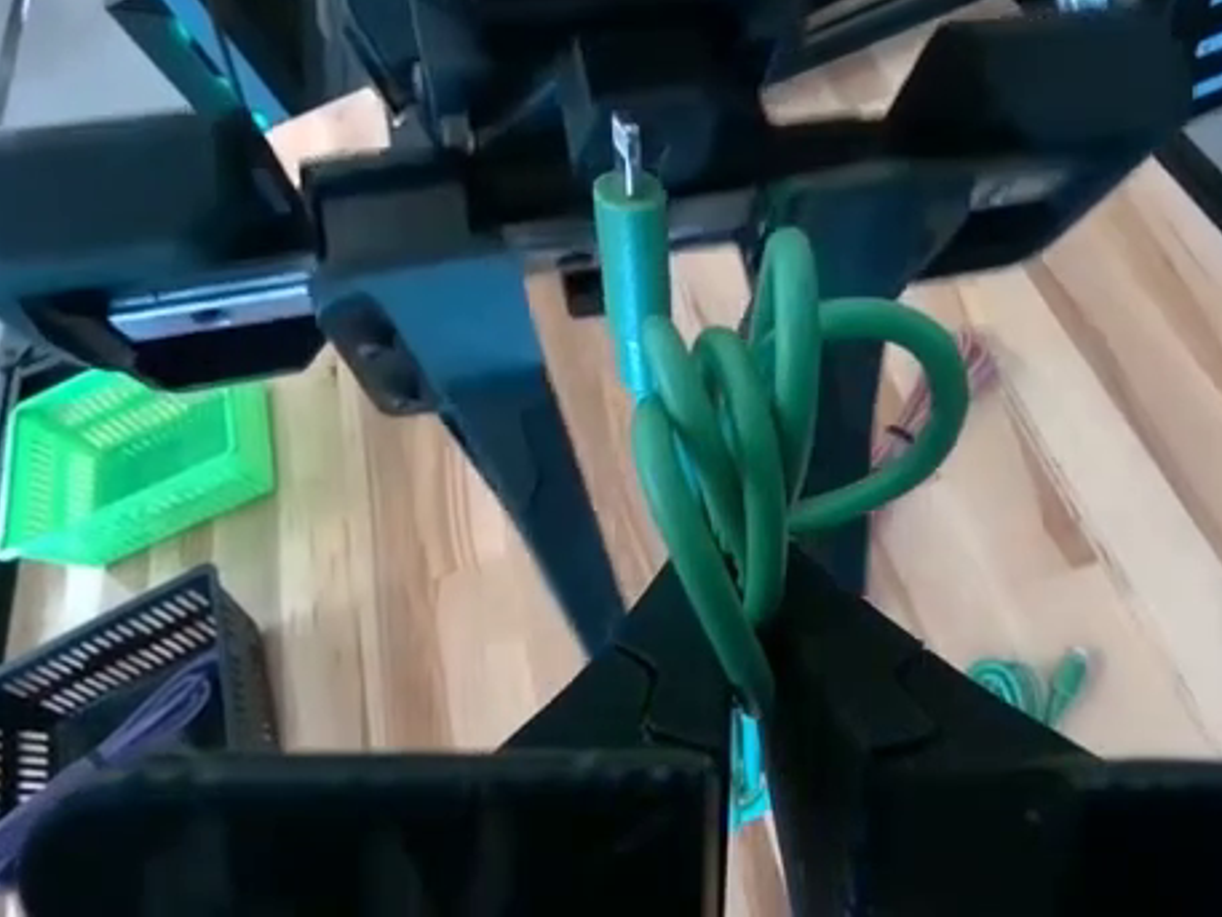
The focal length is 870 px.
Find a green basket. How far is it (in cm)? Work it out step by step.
Pixel: (137, 461)
Opposite edges: (2, 460), (274, 483)
Span in the image = √((274 - 2)² + (483 - 460)²) = 273 px
Actual span ≈ 16.6 cm
Depth = focal length × actual span / span in the image = 870 × 16.6 / 273 = 52.9 cm
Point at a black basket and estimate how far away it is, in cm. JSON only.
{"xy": [49, 704], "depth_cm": 46.7}
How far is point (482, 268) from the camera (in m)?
0.123
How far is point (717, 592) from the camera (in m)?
0.077
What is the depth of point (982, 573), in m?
0.393
